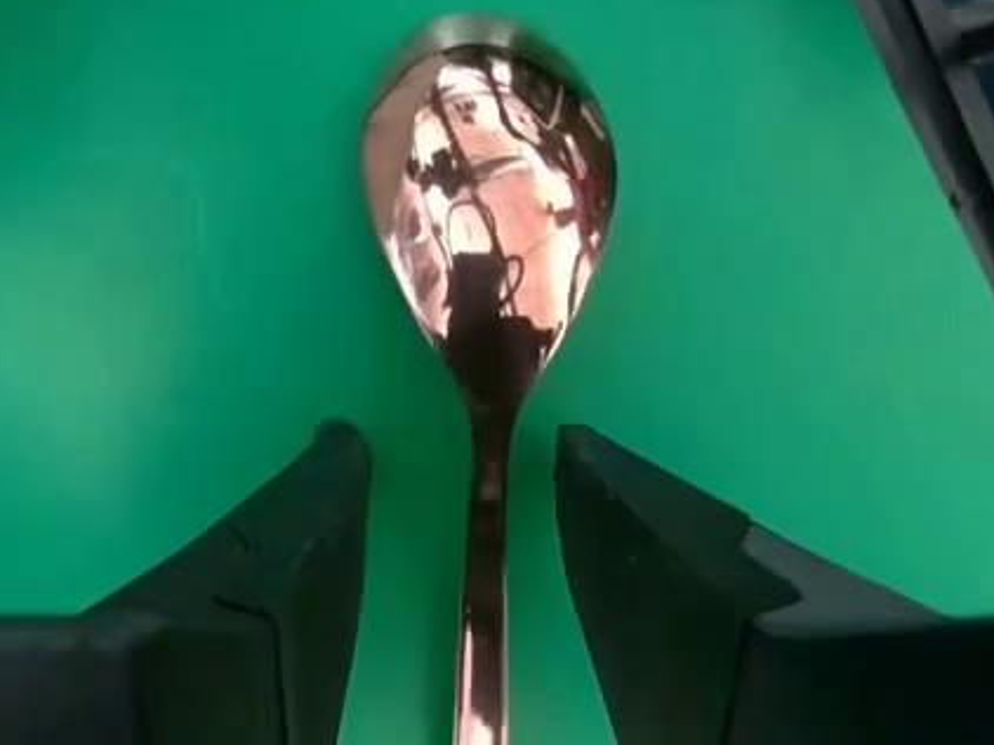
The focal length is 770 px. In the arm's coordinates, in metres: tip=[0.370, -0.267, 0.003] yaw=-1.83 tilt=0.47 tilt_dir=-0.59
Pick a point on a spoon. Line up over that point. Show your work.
Spoon: at (484, 163)
Spot straight below the gripper: (472, 460)
Error right in the picture ≈ 0.000 m
Error up in the picture ≈ 0.040 m
Picture right, in the arm's axes = (cos(yaw), sin(yaw)) = (cos(-1.83), sin(-1.83)) = (-0.256, -0.967)
Picture up, in the arm's axes = (-sin(yaw), cos(yaw)) = (0.967, -0.256)
Move = error right × picture right + error up × picture up = 0.000 × (-0.256, -0.967) + 0.040 × (0.967, -0.256) = (0.039, -0.010) m
Goal = tip + move = (0.370, -0.267) + (0.039, -0.010) = (0.409, -0.277) m
Length of the move = √(0.039² + (-0.010)²) = 0.040 m
Already lined up (within 0.02 m)? 0.040 ≥ 0.02, so no
